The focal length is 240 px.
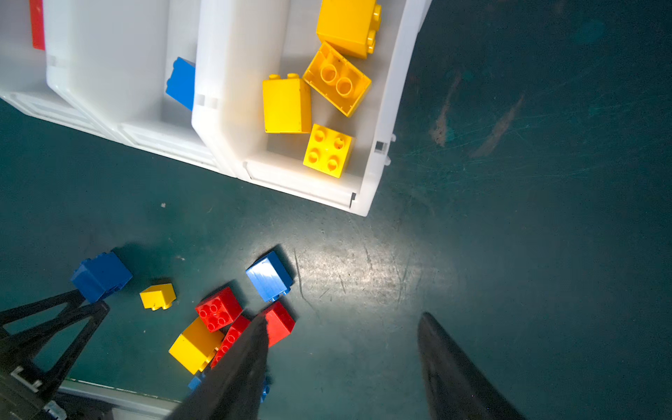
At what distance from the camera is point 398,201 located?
224mm

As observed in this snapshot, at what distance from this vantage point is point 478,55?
191 mm

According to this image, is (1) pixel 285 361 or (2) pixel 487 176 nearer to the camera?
(2) pixel 487 176

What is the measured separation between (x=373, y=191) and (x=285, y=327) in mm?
178

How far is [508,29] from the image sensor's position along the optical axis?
18.5 centimetres

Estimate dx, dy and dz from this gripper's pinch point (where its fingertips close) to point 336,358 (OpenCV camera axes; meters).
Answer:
(0.002, 0.114, 0.172)

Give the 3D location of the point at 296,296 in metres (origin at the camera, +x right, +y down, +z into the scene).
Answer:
(-0.042, 0.096, 0.261)

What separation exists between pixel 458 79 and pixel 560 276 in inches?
7.39

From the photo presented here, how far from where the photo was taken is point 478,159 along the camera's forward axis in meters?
0.206

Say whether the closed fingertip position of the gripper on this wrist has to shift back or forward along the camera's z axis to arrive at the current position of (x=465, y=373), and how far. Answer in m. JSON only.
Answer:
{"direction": "back", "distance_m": 0.029}

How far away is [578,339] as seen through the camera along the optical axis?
0.219 metres

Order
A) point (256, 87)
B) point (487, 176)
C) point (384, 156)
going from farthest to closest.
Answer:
point (487, 176), point (256, 87), point (384, 156)

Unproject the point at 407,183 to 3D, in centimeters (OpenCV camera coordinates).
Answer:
(6.8, -1.7, 21.9)

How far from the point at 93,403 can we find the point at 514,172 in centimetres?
59.9

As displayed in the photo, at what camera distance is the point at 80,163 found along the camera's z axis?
27.8 centimetres

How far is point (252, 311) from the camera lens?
10.83 inches

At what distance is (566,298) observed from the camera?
0.702 feet

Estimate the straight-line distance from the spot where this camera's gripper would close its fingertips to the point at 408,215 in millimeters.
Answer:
152

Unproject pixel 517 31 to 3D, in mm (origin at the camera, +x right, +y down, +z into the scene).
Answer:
(144, -126, 184)

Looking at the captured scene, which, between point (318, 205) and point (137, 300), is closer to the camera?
point (318, 205)

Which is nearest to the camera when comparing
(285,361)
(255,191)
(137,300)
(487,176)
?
(487,176)

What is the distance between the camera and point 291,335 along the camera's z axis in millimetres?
272

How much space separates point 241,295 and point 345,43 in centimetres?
26.1

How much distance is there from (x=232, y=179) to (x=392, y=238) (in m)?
0.174

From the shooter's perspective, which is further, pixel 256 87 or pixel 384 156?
pixel 256 87

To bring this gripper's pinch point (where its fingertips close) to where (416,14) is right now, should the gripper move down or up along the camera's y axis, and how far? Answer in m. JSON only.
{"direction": "up", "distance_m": 0.147}

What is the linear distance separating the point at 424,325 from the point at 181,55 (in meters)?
0.294
